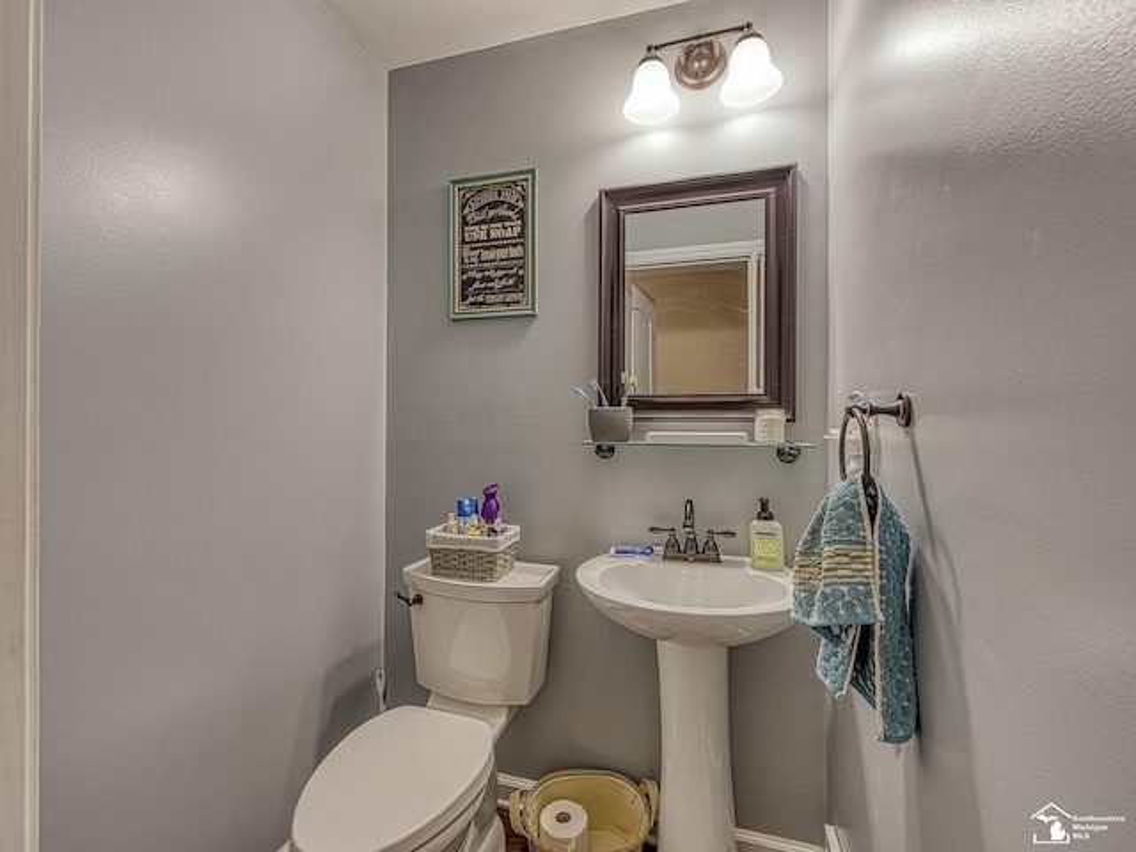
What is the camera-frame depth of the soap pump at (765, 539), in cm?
143.1
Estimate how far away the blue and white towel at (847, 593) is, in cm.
71.5
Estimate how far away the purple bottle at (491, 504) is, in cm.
161.5
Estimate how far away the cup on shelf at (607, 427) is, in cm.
155.3
